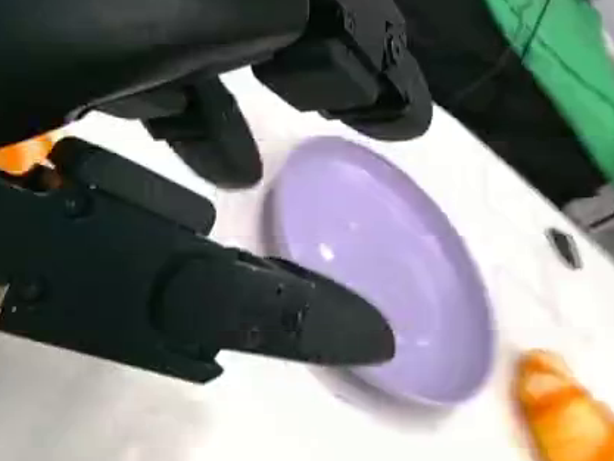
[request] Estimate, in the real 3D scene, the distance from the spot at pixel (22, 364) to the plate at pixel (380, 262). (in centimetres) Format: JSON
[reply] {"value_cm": 25.2}
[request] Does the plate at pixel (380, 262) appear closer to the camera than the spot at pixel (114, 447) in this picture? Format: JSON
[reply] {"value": false}
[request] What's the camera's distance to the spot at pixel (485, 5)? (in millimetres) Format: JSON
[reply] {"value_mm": 766}
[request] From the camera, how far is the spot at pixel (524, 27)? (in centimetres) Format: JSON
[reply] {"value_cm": 78.1}
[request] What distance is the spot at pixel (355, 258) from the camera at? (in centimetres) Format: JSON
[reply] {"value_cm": 40.1}
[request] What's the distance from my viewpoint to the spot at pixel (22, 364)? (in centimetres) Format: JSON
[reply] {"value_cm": 22.6}
